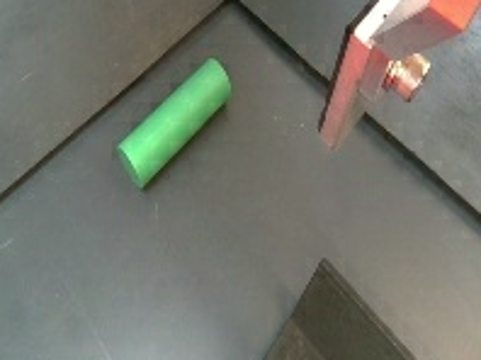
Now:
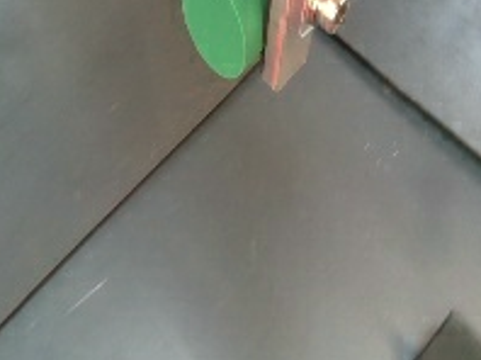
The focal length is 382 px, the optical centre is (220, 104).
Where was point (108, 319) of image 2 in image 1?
[12, 273]
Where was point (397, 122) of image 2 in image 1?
[307, 97]
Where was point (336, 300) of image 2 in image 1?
[229, 256]
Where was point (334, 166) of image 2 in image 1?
[241, 136]
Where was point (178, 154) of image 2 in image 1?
[95, 125]
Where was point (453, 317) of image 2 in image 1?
[325, 261]
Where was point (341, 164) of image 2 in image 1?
[249, 134]
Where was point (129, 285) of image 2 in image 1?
[36, 242]
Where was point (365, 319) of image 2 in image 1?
[255, 273]
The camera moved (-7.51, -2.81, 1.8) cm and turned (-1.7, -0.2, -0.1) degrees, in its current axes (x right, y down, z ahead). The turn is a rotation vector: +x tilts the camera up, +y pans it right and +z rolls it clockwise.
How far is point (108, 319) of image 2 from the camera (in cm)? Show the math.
In image 1: (12, 273)
Lens distortion: small, but non-square pixels can throw off triangulation
Depth ≈ 26.6 cm
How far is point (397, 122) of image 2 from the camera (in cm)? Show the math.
In image 1: (307, 97)
Lens distortion: small
With the camera's turn undone = (307, 97) rotated by (1.7, 0.2, 0.1) degrees = (309, 86)
Parallax in x = 309 - 397 = -88 px
Pixels from centre = 309 - 220 = 89 px
Depth = (focal length · move right - pixels from centre · move ahead) / parallax = (382 · (-7.51) - 89 · 1.8) / (-88) = (-2868.82 - 160.2) / (-88) = -3029.02 / (-88) = 34.4 cm
